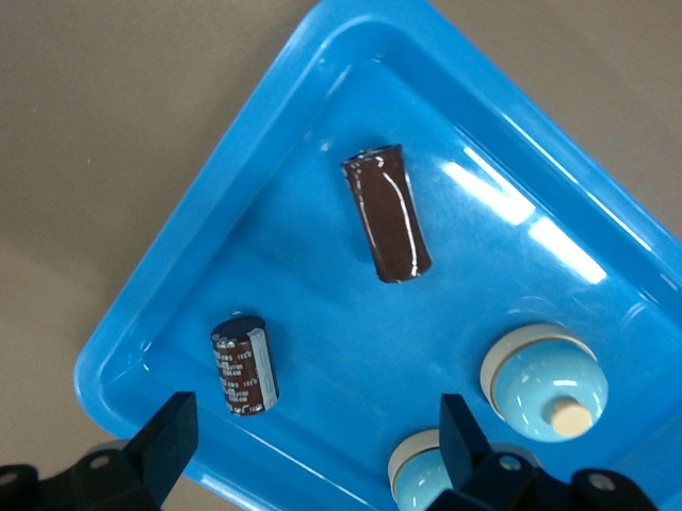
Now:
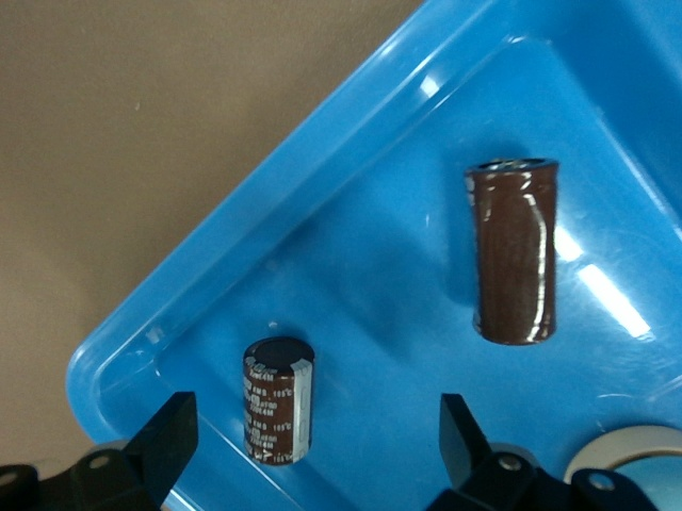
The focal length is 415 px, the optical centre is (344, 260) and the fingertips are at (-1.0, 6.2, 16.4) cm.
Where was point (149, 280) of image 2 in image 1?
[122, 294]
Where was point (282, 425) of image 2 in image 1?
[250, 381]
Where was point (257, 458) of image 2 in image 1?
[237, 412]
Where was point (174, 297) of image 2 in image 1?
[146, 302]
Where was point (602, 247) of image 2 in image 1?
[458, 199]
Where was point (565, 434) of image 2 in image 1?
[471, 346]
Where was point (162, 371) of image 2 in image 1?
[150, 365]
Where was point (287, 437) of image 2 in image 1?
[256, 389]
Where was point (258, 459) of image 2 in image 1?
[238, 413]
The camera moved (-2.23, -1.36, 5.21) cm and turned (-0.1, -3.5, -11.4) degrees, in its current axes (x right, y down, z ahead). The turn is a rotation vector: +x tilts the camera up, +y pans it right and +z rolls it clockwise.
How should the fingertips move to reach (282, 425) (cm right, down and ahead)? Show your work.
Match in image 1: (250, 381)
Lens distortion: small
Without the rotation = (250, 381) rotated by (0.1, 3.5, 11.4) degrees = (255, 360)
Disparity in y = 360 - 425 = -65 px
Pixels from centre = 360 - 260 = 100 px
Depth = (focal length × move down - pixels from centre × move ahead) / disparity = (415 × (-1.36) - 100 × 5.21) / (-65) = (-564.4 - 521) / (-65) = -1085.4 / (-65) = 16.7 cm
Right of the camera = (x - centre x) × depth / focal length = (282 - 344) × 16.7 / 415 = -2.5 cm
Down from the camera = (y - centre y) × depth / focal length = (425 - 260) × 16.7 / 415 = 6.6 cm
From the fingertips = (right, down, depth) - fingertips = (-2.5, 6.6, 16.7) - (-1.0, 6.2, 16.4) = (-1.5, 0.4, 0.3) cm
Between the fingers? yes
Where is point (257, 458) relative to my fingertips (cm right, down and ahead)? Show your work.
Match in image 1: (237, 412)
Lens distortion: small
Without the rotation = (237, 412) rotated by (0.1, 3.5, 11.4) degrees = (236, 388)
Disparity in y = 388 - 458 = -70 px
Pixels from centre = 388 - 260 = 128 px
Depth = (focal length × move down - pixels from centre × move ahead) / disparity = (415 × (-1.36) - 128 × 5.21) / (-70) = (-564.4 - 666.88) / (-70) = -1231.28 / (-70) = 17.6 cm
Right of the camera = (x - centre x) × depth / focal length = (257 - 344) × 17.6 / 415 = -3.7 cm
Down from the camera = (y - centre y) × depth / focal length = (458 - 260) × 17.6 / 415 = 8.4 cm
From the fingertips = (right, down, depth) - fingertips = (-3.7, 8.4, 17.6) - (-1.0, 6.2, 16.4) = (-2.7, 2.2, 1.2) cm
Between the fingers? no
